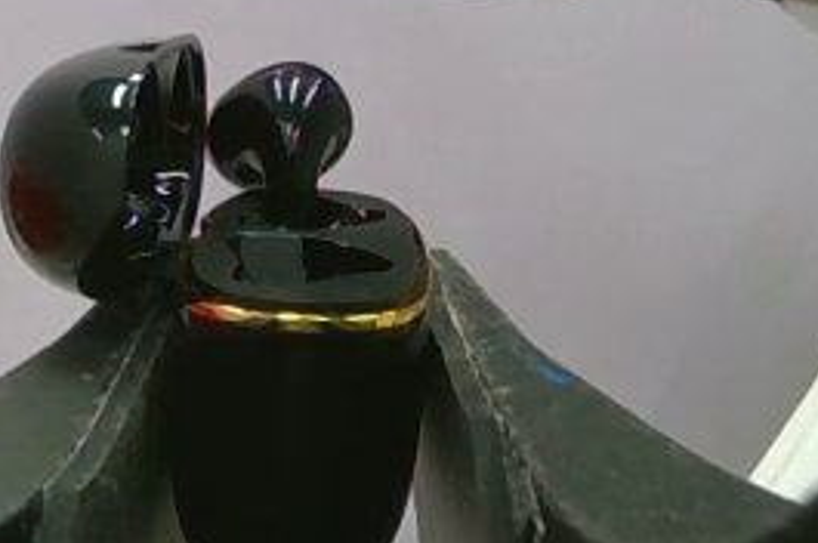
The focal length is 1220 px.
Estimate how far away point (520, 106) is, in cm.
72.7
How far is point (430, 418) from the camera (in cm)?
9.4
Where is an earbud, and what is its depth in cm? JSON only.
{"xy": [282, 124], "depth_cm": 13.3}
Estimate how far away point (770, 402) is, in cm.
73.3
